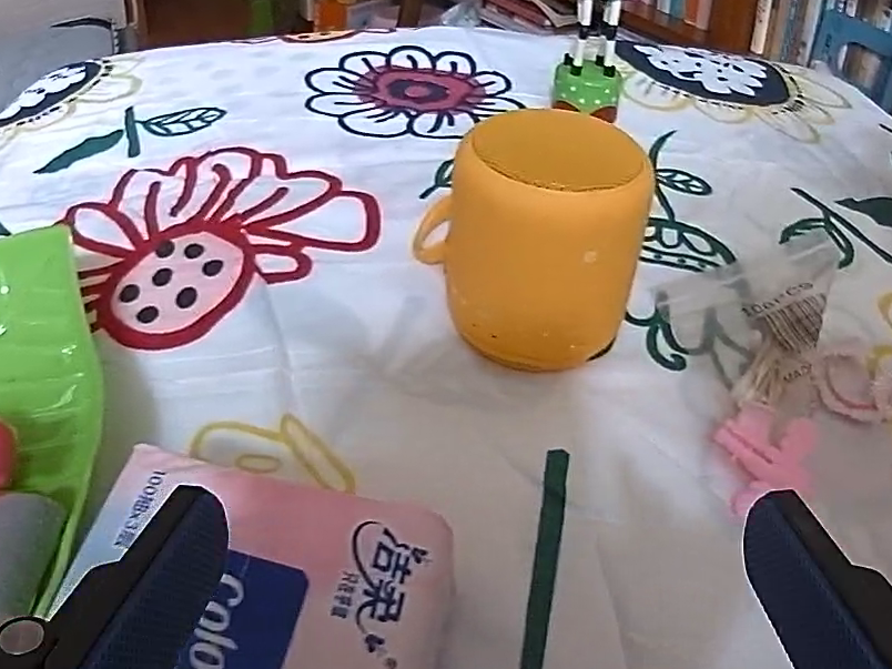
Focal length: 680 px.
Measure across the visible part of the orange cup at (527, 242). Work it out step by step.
True span: about 9.8 cm
Edge pixels: (497, 363), (562, 108)
Apparent span = sqrt((562 - 497)^2 + (363 - 108)^2) = 263 px
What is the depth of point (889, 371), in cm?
27.3
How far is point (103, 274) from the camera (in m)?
0.288
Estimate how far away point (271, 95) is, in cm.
44.4
